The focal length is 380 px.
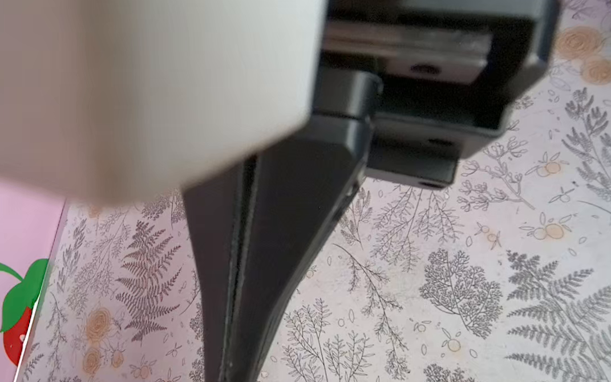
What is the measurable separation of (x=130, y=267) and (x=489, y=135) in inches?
18.36

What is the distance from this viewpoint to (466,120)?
100 millimetres

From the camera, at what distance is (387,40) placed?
86 millimetres

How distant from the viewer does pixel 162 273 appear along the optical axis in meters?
0.447

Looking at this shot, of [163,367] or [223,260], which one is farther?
[163,367]

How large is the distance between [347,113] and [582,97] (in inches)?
16.48

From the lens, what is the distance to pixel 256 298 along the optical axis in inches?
3.63

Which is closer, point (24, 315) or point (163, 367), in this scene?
point (163, 367)

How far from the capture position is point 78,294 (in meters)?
0.467

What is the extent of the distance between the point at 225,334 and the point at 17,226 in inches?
22.55

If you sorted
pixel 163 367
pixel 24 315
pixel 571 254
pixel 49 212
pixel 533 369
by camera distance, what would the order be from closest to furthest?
pixel 533 369
pixel 571 254
pixel 163 367
pixel 24 315
pixel 49 212

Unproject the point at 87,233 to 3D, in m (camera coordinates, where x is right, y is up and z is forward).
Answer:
(-0.326, -0.059, 0.516)

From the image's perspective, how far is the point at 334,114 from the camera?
0.268ft

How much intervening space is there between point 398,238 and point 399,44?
1.067 feet

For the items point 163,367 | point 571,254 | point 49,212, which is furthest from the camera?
point 49,212

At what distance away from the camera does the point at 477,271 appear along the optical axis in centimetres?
36.5

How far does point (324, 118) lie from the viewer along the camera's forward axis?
8.2 cm

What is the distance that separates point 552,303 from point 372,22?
0.330 m

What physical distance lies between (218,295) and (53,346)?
48.9 centimetres

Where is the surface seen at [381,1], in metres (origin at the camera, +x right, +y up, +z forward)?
(0.014, 0.035, 0.083)

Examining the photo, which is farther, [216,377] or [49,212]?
[49,212]

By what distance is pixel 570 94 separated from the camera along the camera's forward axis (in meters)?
0.424

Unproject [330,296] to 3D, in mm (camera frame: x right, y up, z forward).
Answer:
(20, -98, 384)
